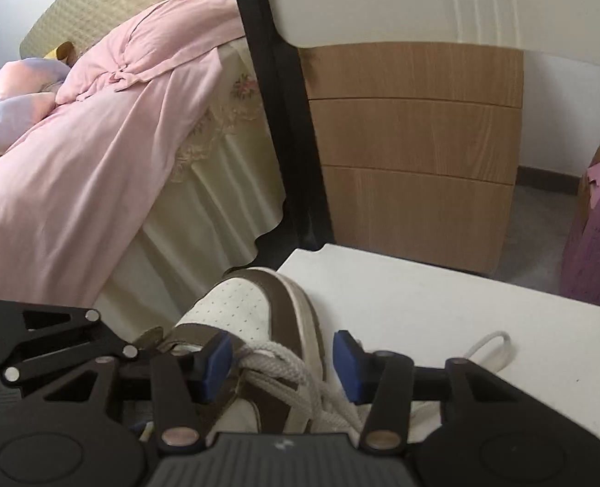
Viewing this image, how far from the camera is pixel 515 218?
2.739ft

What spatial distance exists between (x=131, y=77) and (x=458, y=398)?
1.989ft

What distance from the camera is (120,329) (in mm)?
463

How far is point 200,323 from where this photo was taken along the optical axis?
207mm

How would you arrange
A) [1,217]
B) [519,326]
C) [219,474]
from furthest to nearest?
[1,217], [519,326], [219,474]

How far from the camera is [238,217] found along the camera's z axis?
27.19 inches

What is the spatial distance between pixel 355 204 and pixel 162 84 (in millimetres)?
451

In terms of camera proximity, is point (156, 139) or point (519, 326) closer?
point (519, 326)

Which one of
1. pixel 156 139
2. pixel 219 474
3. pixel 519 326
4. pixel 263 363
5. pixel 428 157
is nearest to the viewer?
pixel 219 474

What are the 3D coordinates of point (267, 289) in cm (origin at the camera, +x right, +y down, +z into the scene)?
(-2.3, 3.3, 24.1)

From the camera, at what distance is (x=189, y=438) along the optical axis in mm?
53

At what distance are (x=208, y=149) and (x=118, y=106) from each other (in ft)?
0.627

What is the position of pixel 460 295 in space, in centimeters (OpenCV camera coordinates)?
(13.1, 4.1, 25.6)

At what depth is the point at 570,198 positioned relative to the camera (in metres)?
0.826

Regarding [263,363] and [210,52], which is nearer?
[263,363]

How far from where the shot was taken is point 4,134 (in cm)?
60.3

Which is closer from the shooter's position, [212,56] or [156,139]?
[156,139]

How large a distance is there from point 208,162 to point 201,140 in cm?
4.4

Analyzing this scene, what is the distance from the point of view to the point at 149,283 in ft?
1.720

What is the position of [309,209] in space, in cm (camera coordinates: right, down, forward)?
(0.9, -3.1, 32.1)

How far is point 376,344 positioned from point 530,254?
72.6 cm

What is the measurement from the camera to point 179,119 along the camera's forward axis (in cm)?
52.7

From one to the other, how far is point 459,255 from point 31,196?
0.774 m
